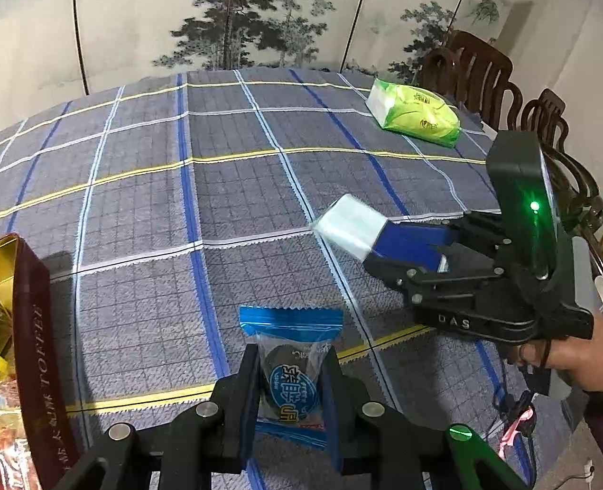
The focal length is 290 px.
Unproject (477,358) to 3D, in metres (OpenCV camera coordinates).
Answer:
(0.152, 0.092, 0.203)

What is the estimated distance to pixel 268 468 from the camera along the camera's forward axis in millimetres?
133

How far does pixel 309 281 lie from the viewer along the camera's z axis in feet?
0.716

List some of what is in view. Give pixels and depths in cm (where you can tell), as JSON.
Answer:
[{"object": "maroon toffee tin", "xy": [42, 337]}, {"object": "green tissue pack", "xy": [414, 112], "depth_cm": 37.4}, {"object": "blue-wrapped cookie pack", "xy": [291, 361], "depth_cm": 10.2}]

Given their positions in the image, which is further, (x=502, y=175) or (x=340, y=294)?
(x=340, y=294)

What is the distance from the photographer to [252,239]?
233mm

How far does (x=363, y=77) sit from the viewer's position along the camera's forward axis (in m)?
0.555

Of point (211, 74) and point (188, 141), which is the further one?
point (211, 74)

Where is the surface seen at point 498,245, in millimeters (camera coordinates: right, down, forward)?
(144, -4, 179)

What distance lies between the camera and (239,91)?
1.313 ft

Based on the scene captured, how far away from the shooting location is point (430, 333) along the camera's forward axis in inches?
8.27

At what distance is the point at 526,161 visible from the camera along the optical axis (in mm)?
100

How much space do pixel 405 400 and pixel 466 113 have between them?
3.675 ft

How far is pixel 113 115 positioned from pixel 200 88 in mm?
141

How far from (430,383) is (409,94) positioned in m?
0.389

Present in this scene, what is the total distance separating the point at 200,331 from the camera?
0.179 metres

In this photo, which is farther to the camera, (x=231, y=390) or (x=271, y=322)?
(x=271, y=322)

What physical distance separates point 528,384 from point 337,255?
0.209 m
